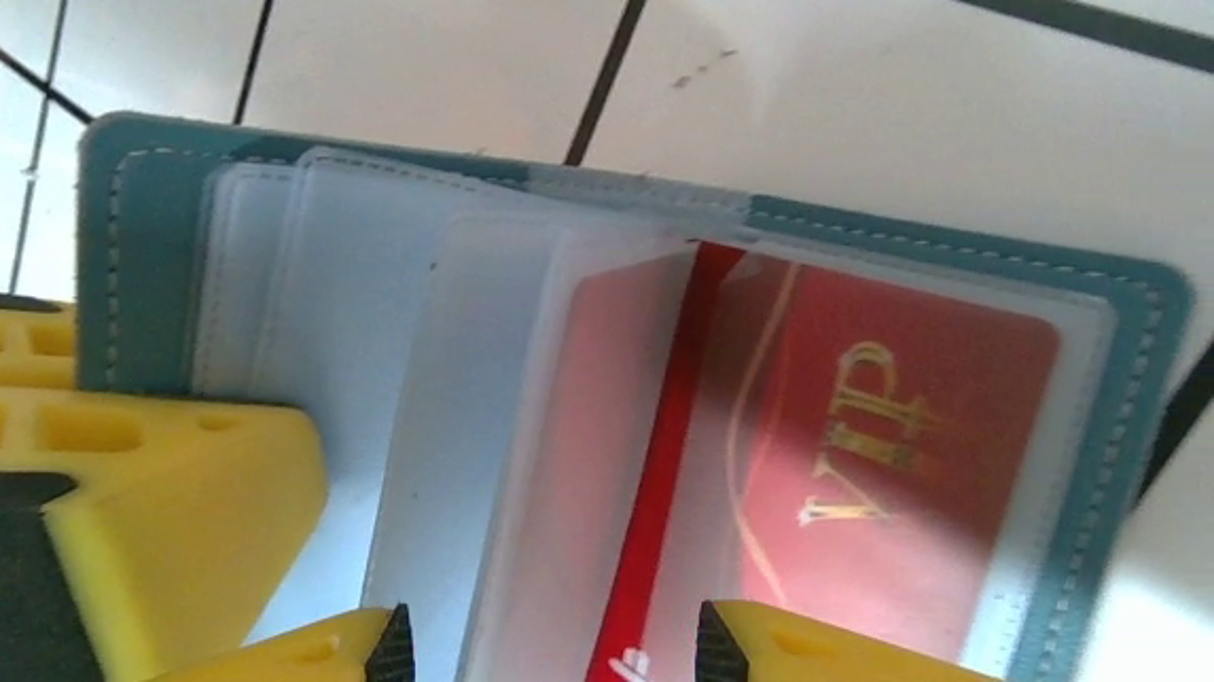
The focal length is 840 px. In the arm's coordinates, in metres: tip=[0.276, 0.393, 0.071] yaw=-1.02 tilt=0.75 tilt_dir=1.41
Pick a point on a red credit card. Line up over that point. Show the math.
Red credit card: at (897, 437)
Where the gripper would land: (749, 542)
Gap right in the picture ≈ 0.024 m
Gap up in the picture ≈ 0.019 m
Picture right, in the arm's axes = (cos(yaw), sin(yaw)) = (cos(-1.02), sin(-1.02)) = (0.523, -0.852)
Picture up, in the arm's axes = (-sin(yaw), cos(yaw)) = (0.852, 0.523)
Move = gap right × picture right + gap up × picture up = 0.024 × (0.523, -0.852) + 0.019 × (0.852, 0.523) = (0.029, -0.011) m
Goal = tip + move = (0.276, 0.393) + (0.029, -0.011) = (0.305, 0.382) m
Length of the move = √(0.029² + (-0.011)²) = 0.031 m
Already lined up (within 0.02 m)? 0.031 ≥ 0.02, so no
